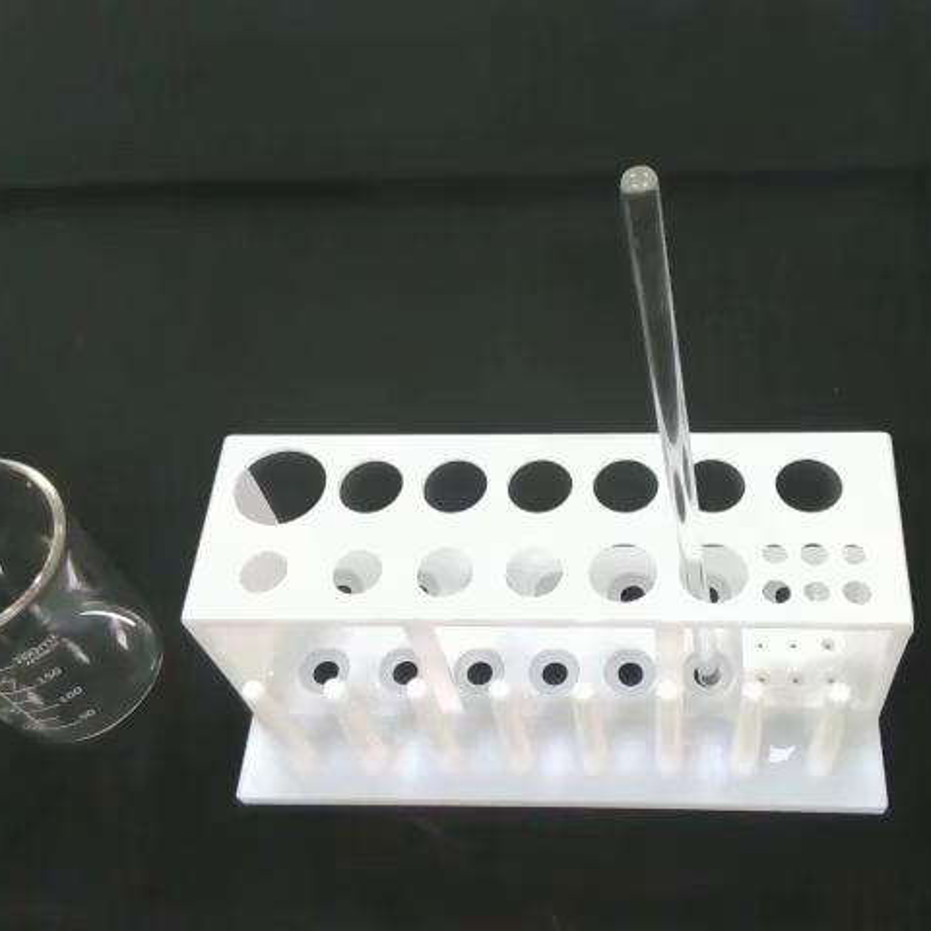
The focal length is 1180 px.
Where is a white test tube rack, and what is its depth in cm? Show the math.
Location: (414, 602)
Opposite edges: (185, 622), (910, 622)
Span in the image = 910 - 185 = 725 px
True span ≈ 22.4 cm
Distance from the camera = focal length * true span / span in the image = 1180 * 22.4 / 725 = 36.5 cm
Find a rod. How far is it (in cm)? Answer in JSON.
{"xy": [642, 192], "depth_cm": 23.7}
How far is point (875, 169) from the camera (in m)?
0.581
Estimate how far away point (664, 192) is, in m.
0.581
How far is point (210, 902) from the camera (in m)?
0.410
